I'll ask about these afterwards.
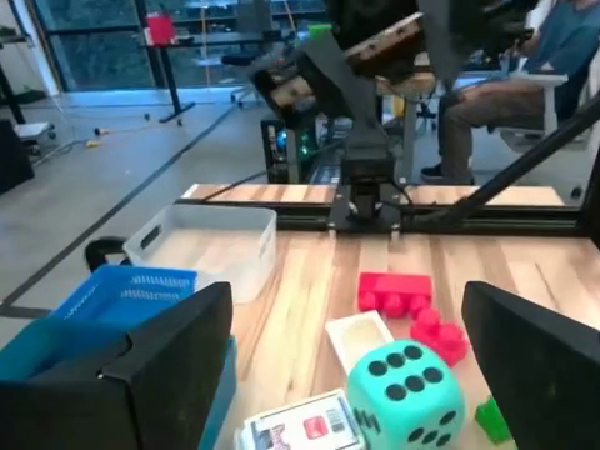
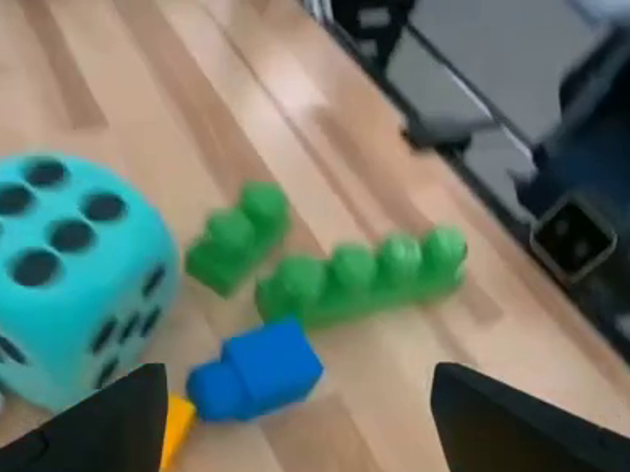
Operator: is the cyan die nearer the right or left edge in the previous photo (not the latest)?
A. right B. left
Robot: A
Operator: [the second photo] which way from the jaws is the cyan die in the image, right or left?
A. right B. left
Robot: B
